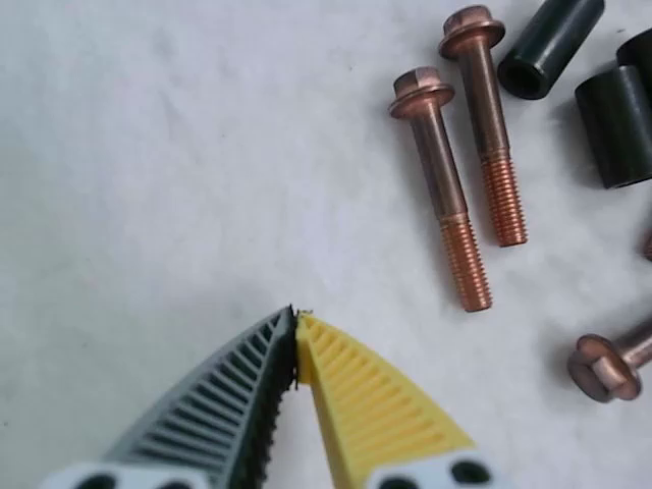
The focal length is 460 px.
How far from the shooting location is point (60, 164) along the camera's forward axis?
6.55 inches

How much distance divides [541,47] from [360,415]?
0.126m

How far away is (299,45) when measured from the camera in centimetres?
16.8

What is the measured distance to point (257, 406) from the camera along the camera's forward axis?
3.71 inches

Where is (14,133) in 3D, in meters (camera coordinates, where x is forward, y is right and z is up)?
(0.169, -0.115, 0.042)

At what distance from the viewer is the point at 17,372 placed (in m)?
0.156

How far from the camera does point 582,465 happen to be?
0.142 m

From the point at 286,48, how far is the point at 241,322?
10.0cm

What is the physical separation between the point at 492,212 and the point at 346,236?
4.9 centimetres

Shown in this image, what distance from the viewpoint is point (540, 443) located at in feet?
0.472

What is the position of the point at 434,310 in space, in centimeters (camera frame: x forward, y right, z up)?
(15.2, 3.5, -2.1)

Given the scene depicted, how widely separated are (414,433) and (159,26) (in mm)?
166

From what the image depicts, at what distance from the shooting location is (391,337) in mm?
152

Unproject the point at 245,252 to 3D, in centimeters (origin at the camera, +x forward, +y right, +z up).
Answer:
(15.9, -2.9, -0.2)

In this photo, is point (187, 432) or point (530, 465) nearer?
point (187, 432)

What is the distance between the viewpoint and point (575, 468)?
0.142 meters

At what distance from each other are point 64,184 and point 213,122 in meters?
0.057

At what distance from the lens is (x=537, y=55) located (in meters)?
0.145

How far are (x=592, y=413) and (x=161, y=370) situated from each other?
0.139 m

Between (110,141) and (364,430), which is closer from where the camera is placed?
(364,430)

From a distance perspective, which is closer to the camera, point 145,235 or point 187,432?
point 187,432
